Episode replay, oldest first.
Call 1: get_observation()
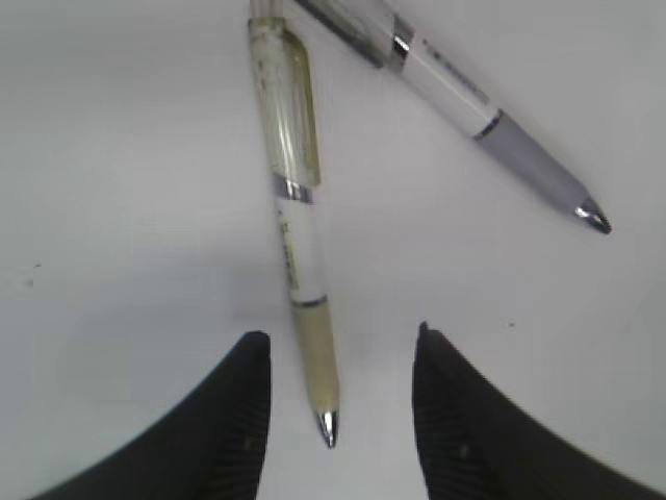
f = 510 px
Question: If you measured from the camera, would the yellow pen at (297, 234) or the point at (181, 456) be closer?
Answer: Going with the point at (181, 456).

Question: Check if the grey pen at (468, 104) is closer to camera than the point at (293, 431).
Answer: Yes

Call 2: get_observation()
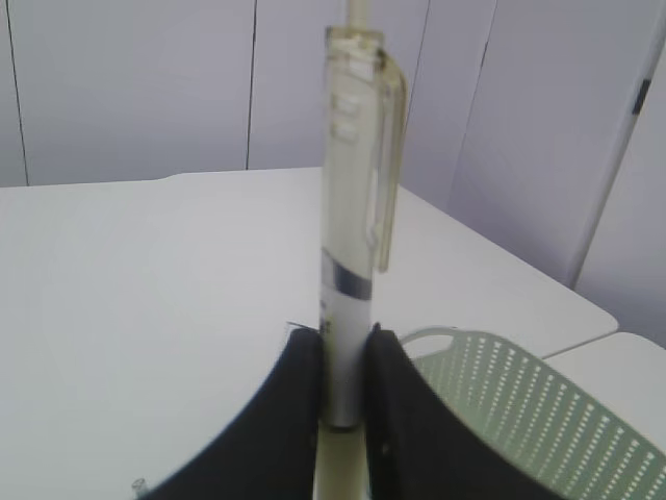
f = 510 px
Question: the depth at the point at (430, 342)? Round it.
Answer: It's 22 inches away.

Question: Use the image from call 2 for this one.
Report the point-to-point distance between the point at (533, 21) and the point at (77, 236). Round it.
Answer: It comes to 30 inches.

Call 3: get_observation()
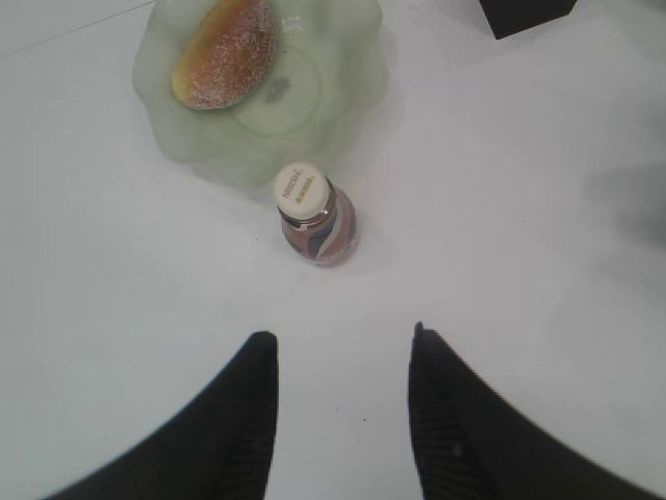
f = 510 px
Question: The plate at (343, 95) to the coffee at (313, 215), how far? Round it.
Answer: About 8 inches apart.

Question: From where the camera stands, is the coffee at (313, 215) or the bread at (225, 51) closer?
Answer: Going with the coffee.

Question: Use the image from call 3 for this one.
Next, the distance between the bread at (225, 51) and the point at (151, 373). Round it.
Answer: The distance is about 11 inches.

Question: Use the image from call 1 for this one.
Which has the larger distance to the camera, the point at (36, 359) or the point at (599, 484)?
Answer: The point at (36, 359), I'd say.

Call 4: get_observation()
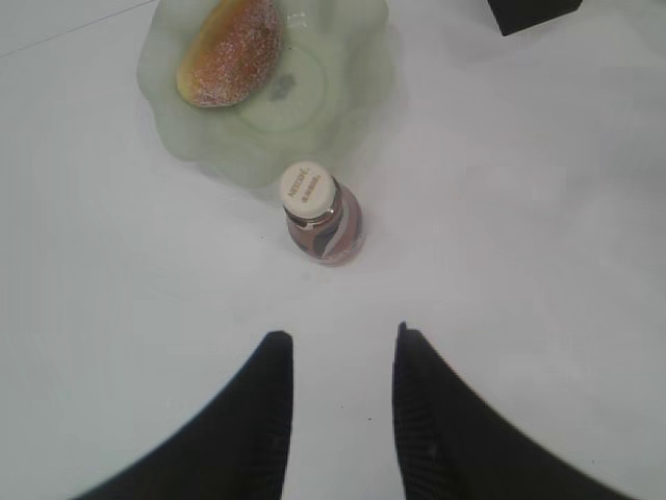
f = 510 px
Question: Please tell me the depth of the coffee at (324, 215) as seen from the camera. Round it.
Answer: Maybe 12 inches.

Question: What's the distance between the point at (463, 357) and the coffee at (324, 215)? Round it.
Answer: 8 inches or so.

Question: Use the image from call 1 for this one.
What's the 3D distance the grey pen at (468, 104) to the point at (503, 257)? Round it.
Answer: Approximately 2 inches.

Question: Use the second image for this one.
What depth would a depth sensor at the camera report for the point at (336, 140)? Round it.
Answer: Close to 4 inches.

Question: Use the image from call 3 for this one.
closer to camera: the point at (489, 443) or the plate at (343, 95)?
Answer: The point at (489, 443) is the nearer one.

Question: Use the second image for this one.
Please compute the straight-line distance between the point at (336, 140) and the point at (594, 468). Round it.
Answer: ~15 inches

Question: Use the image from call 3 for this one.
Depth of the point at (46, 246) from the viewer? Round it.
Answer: The depth is 19 inches.

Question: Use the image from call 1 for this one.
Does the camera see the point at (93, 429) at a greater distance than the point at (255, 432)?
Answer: Yes

